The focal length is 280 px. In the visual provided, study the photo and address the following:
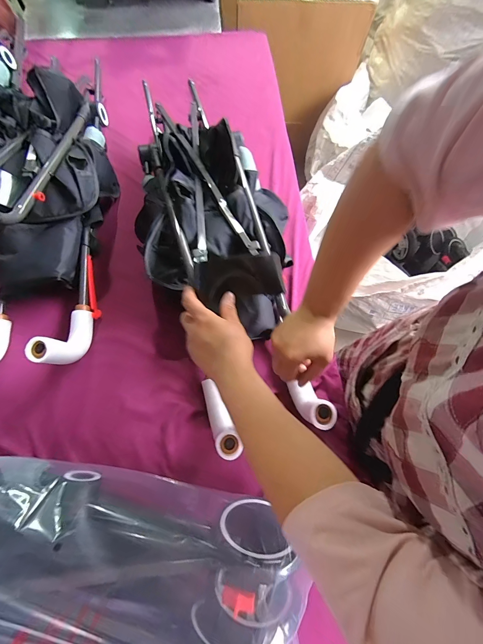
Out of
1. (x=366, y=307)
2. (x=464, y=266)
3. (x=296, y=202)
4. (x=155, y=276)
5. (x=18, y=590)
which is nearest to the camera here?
(x=18, y=590)

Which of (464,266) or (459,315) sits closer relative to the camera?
(459,315)

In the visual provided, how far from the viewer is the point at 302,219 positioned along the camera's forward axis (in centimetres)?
86.0

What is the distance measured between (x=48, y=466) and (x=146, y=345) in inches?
11.46

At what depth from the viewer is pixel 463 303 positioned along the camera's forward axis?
0.23 meters

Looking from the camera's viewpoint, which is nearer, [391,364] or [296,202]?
[391,364]

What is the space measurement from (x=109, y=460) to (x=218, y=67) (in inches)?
68.18

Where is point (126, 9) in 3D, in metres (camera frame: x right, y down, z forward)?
(-0.689, -1.869, 1.666)

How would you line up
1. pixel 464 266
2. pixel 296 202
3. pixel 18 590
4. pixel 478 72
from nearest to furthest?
pixel 478 72 → pixel 18 590 → pixel 464 266 → pixel 296 202

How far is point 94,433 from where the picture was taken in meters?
0.58

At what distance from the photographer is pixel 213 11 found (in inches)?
75.79

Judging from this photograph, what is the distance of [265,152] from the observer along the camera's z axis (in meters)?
1.01

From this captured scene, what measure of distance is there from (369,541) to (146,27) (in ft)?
8.78

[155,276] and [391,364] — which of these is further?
[155,276]

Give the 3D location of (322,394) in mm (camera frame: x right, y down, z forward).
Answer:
(170, 153, 586)

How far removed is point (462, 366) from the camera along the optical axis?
0.20m

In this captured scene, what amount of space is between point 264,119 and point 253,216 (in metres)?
0.77

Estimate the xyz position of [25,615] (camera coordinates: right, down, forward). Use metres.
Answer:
(-0.236, 0.321, 0.304)

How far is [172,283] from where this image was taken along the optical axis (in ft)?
1.96

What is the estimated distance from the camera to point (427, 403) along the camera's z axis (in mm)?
199

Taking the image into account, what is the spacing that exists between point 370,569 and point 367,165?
0.36m

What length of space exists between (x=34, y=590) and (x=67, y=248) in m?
0.60

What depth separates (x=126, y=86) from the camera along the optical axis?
1224mm
